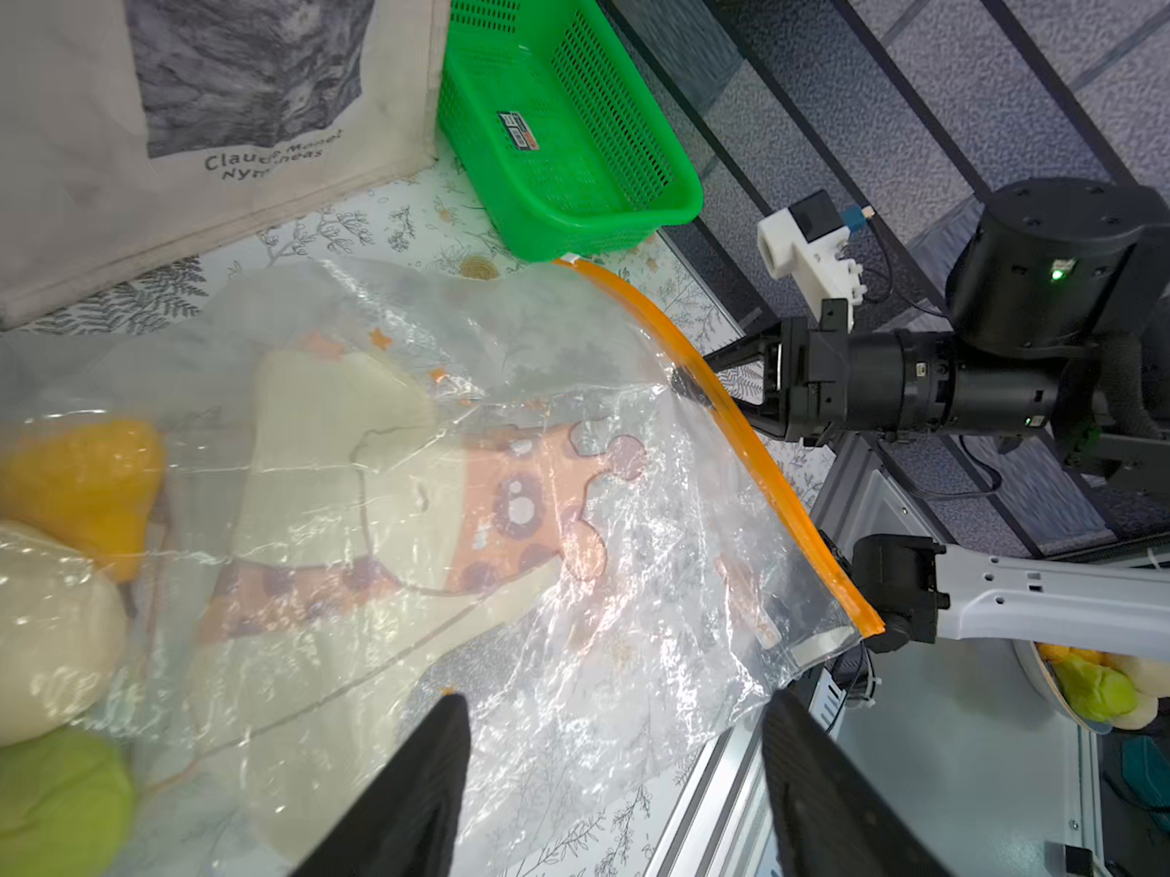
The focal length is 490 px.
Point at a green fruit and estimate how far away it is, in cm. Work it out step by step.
Pixel: (1101, 696)
Edge pixels: (1083, 716), (1102, 666)
Size in pixels = √((1102 - 1083)² + (716 - 666)²) = 53 px
Actual size ≈ 7.1 cm
Depth = focal length × actual size / size in pixels = 490 × 7.1 / 53 = 65.6 cm
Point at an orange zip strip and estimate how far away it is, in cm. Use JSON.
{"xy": [736, 422], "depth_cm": 29.9}
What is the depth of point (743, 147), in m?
0.638
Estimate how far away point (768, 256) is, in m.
0.331
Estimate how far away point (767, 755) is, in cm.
9.0
